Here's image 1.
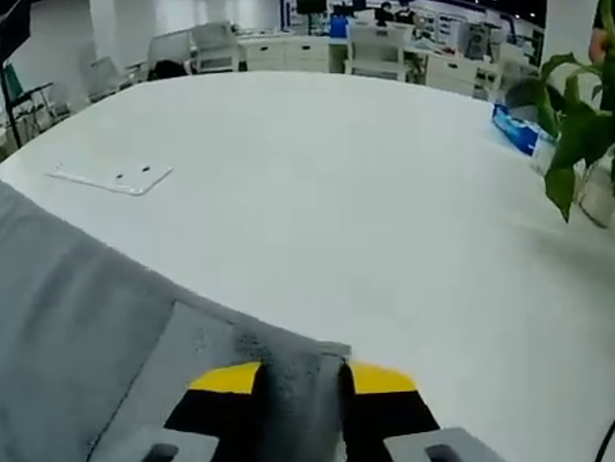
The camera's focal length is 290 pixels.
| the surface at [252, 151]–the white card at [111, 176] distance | 18 cm |
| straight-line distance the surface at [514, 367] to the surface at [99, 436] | 23 cm |
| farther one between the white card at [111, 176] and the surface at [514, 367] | the white card at [111, 176] |
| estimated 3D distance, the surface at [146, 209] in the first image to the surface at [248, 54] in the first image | 264 cm |
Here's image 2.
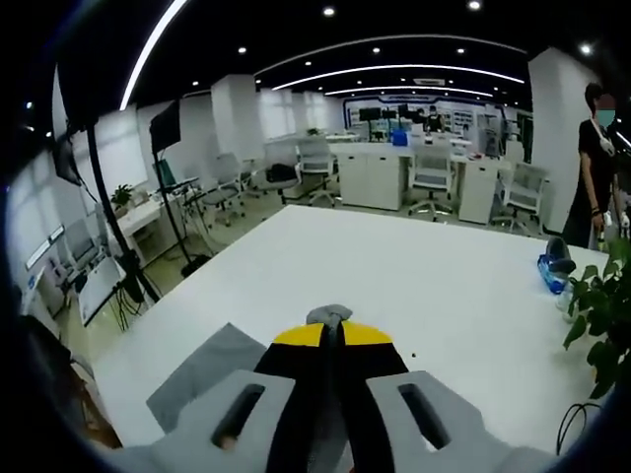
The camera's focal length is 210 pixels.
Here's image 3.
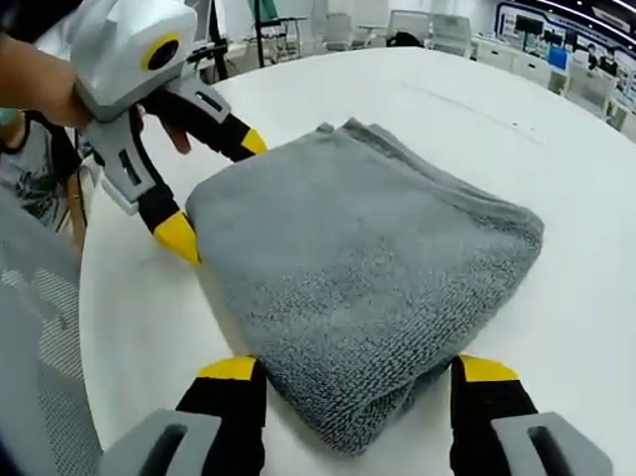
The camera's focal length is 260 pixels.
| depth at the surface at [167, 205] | 16 cm |
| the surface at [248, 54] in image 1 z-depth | 227 cm |
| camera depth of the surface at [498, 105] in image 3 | 36 cm |
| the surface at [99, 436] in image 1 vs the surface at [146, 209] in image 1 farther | the surface at [146, 209] in image 1 |
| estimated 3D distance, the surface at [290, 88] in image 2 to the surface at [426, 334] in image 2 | 645 cm |
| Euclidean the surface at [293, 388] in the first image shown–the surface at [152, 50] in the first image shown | 308 cm |
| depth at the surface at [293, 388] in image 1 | 11 cm |
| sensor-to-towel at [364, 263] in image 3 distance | 13 cm |
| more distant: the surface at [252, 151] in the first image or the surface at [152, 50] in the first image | the surface at [152, 50] in the first image |
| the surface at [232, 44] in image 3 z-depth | 210 cm |
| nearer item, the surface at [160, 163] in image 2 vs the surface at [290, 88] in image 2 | the surface at [160, 163] in image 2 |
